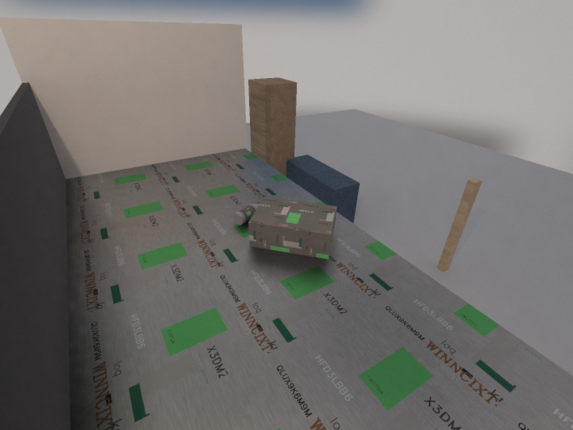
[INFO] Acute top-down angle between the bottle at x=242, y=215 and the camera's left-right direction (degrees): 55°
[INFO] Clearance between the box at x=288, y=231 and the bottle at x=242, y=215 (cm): 2.8 cm
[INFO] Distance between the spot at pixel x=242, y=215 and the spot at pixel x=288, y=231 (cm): 20.7 cm
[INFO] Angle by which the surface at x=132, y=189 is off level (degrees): 0°
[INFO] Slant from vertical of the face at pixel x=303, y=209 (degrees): 90°
